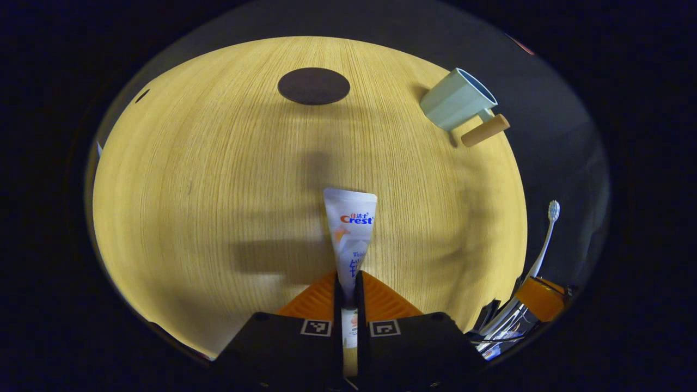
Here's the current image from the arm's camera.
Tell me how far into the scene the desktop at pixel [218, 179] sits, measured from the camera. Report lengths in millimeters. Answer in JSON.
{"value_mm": 141}
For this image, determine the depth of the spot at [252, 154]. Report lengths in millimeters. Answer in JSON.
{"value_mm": 156}
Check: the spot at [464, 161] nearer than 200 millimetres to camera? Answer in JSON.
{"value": false}
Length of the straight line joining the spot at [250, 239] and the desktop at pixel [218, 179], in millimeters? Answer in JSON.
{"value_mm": 78}
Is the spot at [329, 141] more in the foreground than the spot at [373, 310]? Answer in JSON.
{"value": false}
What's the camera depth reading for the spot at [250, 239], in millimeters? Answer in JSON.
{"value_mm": 141}
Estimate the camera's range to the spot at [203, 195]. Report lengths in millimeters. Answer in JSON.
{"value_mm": 134}
